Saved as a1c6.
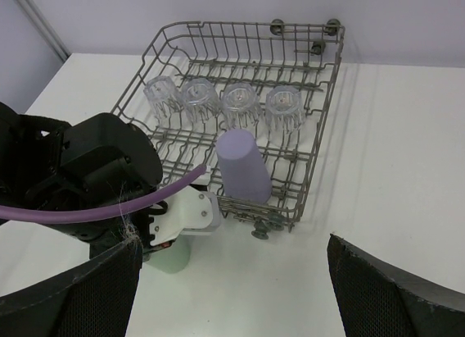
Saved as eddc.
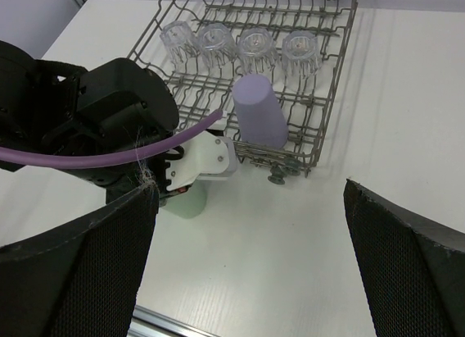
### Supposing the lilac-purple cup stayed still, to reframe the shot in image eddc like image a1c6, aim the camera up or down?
Up.

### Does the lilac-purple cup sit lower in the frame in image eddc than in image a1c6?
No.

